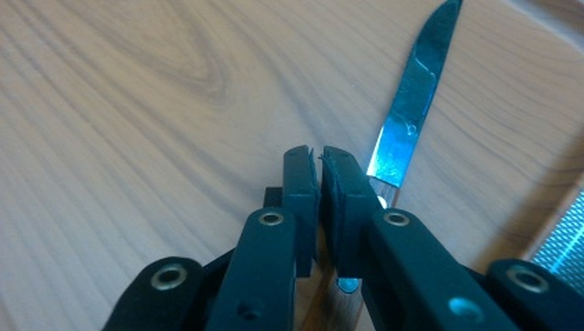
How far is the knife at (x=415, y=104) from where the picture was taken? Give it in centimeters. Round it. Roughly 12 centimeters from the viewpoint.
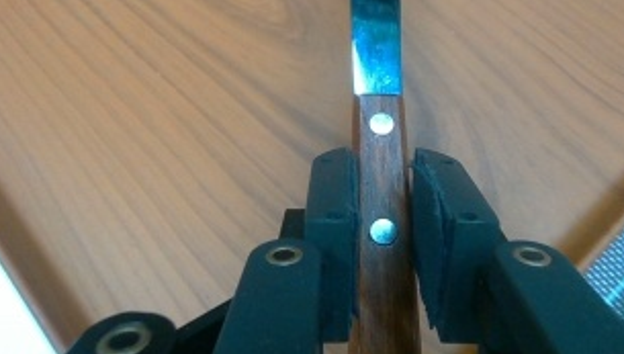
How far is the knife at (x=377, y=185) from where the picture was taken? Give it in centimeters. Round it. Roughly 10 centimeters from the viewpoint.
